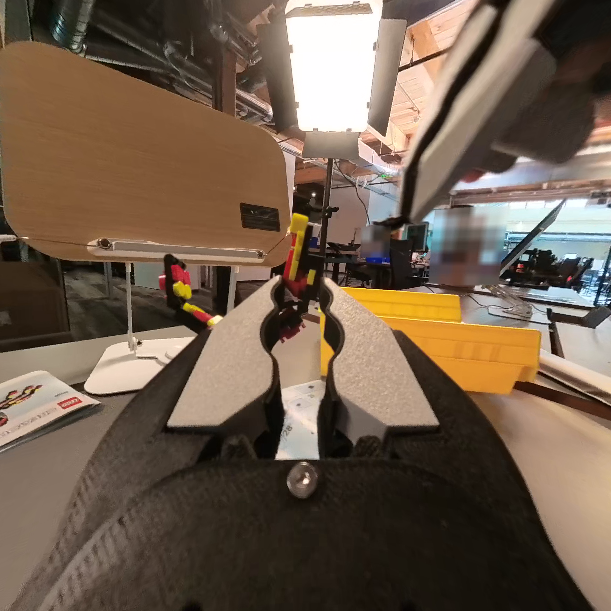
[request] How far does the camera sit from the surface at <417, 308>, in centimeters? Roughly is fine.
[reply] 53 centimeters
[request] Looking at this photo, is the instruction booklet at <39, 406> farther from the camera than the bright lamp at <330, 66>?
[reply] no
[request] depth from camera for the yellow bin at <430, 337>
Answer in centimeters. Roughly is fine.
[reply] 34 centimeters
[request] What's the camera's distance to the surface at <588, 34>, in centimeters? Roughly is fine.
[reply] 8 centimeters
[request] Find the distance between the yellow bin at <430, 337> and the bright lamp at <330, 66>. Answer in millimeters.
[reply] 701 millimeters
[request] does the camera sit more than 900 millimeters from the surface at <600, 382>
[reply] no
